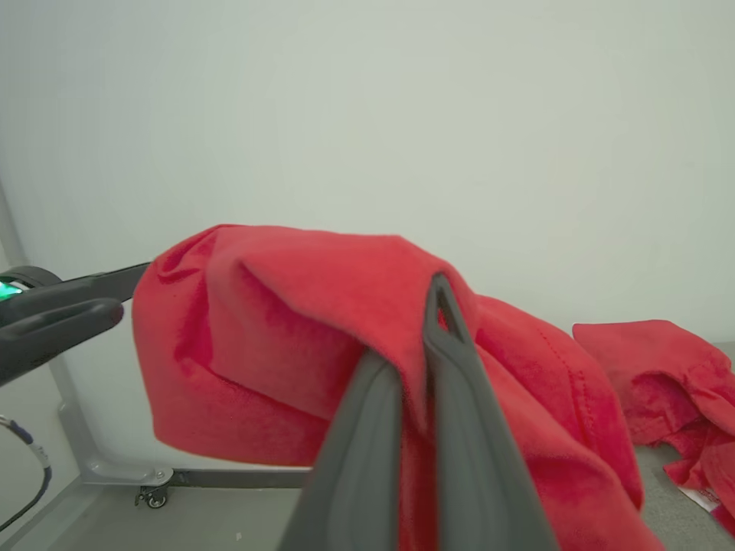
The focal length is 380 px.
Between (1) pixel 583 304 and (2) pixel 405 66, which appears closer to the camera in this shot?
(2) pixel 405 66

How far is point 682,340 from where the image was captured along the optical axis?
0.334 m

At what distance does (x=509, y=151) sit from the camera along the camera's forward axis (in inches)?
21.57

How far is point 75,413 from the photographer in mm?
823

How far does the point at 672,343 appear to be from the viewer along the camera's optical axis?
0.334 m

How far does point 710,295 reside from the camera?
1.812 ft

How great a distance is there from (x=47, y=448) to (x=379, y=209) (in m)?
0.810

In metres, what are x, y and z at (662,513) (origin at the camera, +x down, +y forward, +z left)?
(0.197, 0.283, -0.242)

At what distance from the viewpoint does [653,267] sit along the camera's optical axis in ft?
1.835

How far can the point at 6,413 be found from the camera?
0.712 m

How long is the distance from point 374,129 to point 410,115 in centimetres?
5.9

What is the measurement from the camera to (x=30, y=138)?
0.674 meters

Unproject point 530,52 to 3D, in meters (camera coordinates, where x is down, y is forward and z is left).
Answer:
(-0.313, 0.503, -0.229)

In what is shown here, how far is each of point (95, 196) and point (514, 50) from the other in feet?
2.390

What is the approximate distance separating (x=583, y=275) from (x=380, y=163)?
1.225 feet

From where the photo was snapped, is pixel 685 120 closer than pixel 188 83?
Yes

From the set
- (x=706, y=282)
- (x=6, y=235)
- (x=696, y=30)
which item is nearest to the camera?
(x=696, y=30)

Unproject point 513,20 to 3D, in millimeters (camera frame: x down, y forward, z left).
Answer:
(-353, 495, -200)

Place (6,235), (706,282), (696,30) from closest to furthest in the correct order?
(696,30) → (706,282) → (6,235)

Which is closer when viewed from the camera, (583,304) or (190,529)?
(583,304)

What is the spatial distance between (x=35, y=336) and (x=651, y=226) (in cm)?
69.2

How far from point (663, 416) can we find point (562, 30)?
497 millimetres

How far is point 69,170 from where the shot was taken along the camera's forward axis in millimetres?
683
